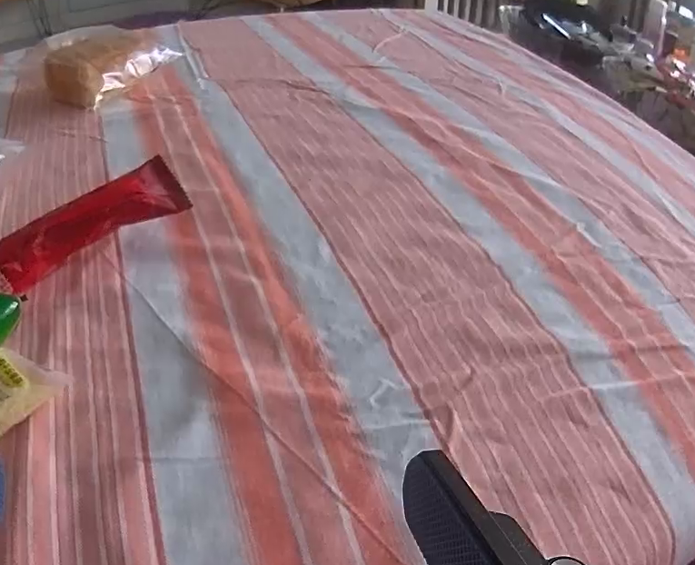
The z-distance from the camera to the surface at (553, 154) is 17.0 in.
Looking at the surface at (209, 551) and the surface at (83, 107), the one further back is the surface at (83, 107).
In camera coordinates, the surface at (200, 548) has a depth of 6.7 in.
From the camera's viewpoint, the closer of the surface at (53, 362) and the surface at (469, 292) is the surface at (53, 362).
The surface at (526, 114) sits 19.3 in from the camera.
